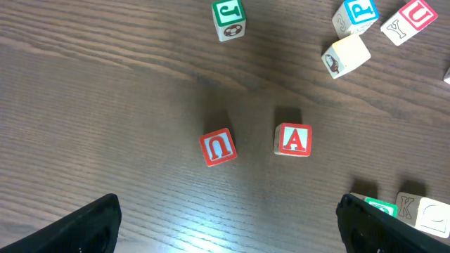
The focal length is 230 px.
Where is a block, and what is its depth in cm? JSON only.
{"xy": [228, 14], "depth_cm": 23.6}
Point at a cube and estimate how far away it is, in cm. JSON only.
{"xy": [347, 53], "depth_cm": 22.7}
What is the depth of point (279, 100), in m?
0.25
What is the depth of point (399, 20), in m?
0.24
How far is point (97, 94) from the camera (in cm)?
25.8
